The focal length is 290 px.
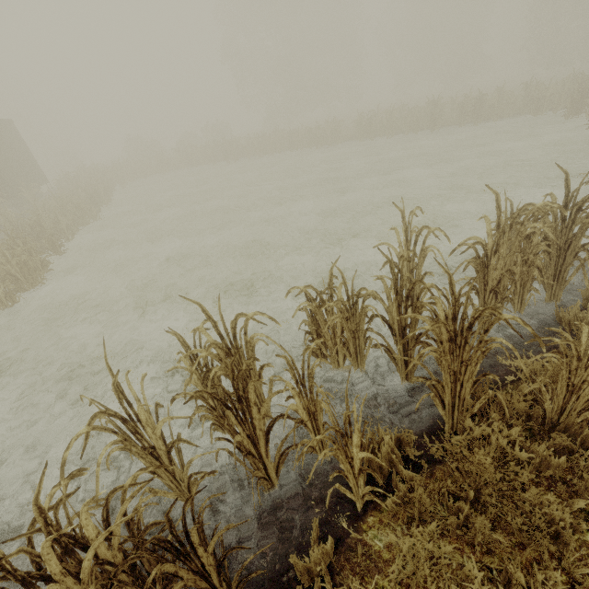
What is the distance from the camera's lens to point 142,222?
593 inches

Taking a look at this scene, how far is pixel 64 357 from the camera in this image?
6.31m

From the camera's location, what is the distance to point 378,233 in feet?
28.9

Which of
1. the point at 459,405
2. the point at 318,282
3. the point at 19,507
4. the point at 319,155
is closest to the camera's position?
the point at 459,405

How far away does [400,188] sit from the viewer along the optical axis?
483 inches

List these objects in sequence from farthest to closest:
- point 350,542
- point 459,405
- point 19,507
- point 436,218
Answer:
1. point 436,218
2. point 19,507
3. point 459,405
4. point 350,542

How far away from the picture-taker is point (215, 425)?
11.3 feet

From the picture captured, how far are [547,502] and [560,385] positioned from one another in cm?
103

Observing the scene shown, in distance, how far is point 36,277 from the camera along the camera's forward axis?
906 centimetres

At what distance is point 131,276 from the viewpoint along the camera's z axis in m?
9.52

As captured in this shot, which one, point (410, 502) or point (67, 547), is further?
point (410, 502)

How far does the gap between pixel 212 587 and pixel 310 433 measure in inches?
53.3

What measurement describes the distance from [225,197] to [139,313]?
10.7 meters

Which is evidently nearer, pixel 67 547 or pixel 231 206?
pixel 67 547

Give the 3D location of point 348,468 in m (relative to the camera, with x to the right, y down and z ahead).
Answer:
(0.44, 1.42, 2.41)

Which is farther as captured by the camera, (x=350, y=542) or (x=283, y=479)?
(x=283, y=479)

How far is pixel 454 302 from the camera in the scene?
2.50 metres

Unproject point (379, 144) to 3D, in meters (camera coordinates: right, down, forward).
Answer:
(5.79, -10.17, 20.03)

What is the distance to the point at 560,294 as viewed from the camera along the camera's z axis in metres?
4.45

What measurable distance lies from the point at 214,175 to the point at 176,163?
11.0 m
